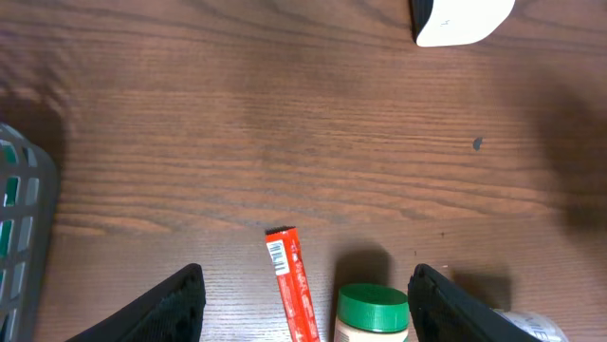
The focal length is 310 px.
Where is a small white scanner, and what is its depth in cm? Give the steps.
Pixel: (453, 22)
Edge pixels: (414, 23), (500, 23)
Size in the image = 500 - 414 = 86 px
Physical size ~ 8.5 cm
Distance = focal length * physical size / size in the image = 310 * 8.5 / 86 = 30.6 cm
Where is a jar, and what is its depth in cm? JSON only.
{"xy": [372, 319], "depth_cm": 26.2}
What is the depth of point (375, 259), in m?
0.330
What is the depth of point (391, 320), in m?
0.262
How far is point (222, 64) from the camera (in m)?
0.322
